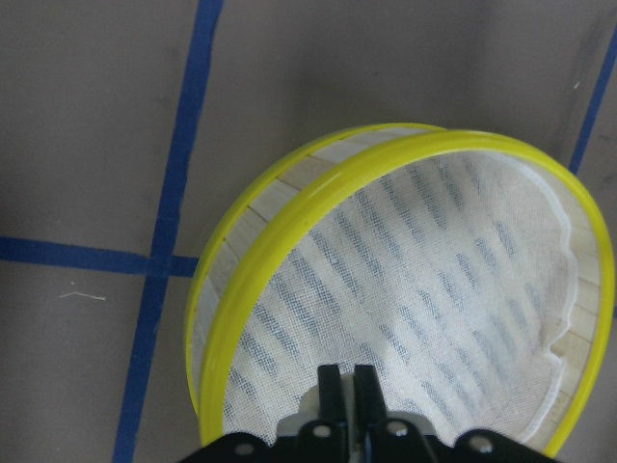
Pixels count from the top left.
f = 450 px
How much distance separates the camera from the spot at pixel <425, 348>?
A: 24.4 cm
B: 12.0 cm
A
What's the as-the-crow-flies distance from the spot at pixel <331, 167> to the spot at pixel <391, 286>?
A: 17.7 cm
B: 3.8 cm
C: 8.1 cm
C
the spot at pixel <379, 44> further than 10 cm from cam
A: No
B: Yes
B
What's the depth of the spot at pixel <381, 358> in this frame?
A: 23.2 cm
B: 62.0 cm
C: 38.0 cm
A
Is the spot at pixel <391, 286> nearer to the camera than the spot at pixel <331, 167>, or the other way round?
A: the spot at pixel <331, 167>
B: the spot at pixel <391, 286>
A
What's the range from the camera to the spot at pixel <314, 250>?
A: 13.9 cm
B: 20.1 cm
B
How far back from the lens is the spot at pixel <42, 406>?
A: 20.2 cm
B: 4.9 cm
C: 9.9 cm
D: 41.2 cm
A
